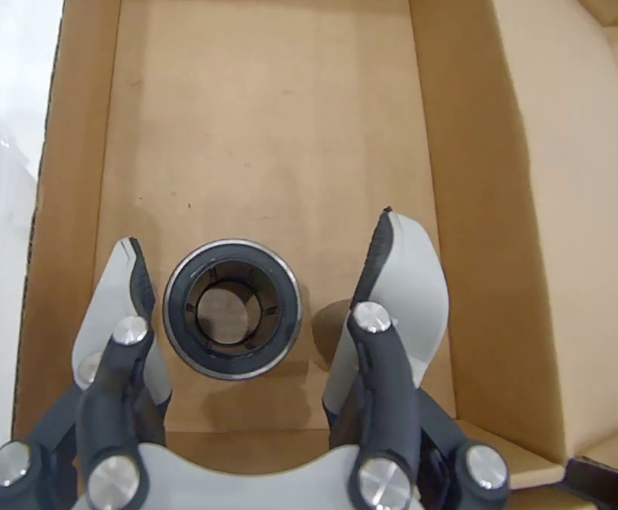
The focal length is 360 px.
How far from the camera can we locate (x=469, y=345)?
20.7cm

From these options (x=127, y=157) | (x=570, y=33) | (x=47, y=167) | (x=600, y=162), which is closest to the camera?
(x=47, y=167)

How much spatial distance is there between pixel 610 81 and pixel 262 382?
0.347 m

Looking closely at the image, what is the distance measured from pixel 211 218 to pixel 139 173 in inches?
1.96

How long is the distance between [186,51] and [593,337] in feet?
0.901

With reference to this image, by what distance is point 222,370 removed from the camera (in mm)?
127

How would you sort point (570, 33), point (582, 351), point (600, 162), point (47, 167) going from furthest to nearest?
1. point (570, 33)
2. point (600, 162)
3. point (582, 351)
4. point (47, 167)

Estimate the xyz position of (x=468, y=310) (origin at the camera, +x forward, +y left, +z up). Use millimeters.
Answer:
(208, -86, -30)

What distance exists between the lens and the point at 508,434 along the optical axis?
0.180 meters

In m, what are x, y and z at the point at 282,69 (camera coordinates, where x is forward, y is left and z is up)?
(0.228, 0.018, 0.121)

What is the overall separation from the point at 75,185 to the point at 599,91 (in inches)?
13.59

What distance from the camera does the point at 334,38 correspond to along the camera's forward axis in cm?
24.0

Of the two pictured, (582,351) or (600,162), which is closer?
(582,351)

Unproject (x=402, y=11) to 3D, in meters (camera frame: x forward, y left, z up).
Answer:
(0.257, -0.068, 0.177)

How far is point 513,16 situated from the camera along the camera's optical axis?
0.654 feet

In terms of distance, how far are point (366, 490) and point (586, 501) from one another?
0.160 metres

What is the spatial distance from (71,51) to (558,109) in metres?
0.255

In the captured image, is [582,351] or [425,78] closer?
[582,351]

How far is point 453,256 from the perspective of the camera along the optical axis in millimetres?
220

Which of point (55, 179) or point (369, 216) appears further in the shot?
point (369, 216)

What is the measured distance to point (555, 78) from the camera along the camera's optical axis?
0.699 feet

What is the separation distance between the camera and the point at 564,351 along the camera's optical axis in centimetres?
16.4

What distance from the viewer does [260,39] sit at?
0.749 feet
